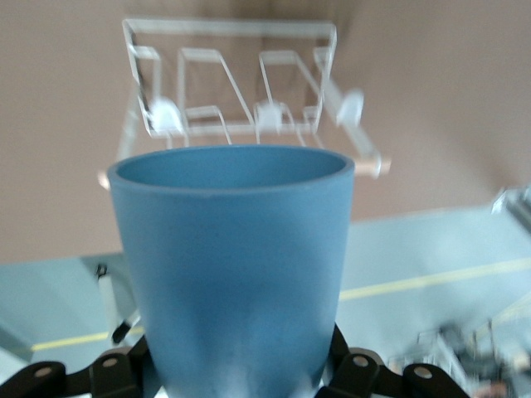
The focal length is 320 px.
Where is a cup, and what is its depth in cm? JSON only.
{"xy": [232, 265], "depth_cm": 9.0}
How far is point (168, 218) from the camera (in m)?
0.084
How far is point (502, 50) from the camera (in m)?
0.446
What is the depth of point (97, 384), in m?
0.097
